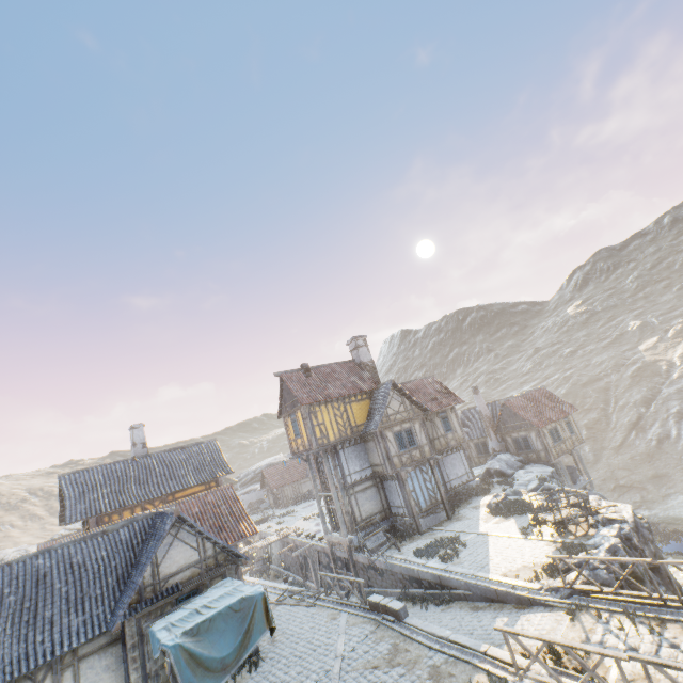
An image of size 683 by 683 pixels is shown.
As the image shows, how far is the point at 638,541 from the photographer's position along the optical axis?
14.3 m

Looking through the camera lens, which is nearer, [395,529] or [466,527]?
[466,527]

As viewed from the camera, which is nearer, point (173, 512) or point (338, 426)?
point (173, 512)

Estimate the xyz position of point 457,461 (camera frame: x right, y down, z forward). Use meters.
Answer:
(9.29, 9.64, 27.41)

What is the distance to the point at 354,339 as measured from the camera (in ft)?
95.7

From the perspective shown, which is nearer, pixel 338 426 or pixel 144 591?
pixel 144 591

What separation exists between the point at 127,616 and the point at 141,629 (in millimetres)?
681

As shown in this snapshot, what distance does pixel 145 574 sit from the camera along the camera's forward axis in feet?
43.0

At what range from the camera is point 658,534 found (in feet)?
104

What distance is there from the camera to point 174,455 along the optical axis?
85.1ft

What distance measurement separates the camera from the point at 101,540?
46.7 ft

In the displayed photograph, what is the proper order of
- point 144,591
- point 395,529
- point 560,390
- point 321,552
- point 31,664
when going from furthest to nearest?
point 560,390
point 321,552
point 395,529
point 144,591
point 31,664

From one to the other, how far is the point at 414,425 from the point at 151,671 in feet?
60.6

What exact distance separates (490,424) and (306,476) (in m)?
29.1

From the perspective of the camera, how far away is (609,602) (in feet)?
34.7

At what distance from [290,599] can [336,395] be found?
11968mm

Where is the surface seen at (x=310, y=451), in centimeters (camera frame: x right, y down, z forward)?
(-214, 750, 2319)

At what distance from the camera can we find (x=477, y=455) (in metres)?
36.8

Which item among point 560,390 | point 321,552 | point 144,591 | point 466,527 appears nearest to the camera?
point 144,591

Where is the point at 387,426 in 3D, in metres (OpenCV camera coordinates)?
(3.25, 5.93, 23.88)

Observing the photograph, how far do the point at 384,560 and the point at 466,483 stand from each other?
10.9 meters

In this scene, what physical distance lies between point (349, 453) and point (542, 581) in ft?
44.2

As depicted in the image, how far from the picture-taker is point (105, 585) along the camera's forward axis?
1295cm
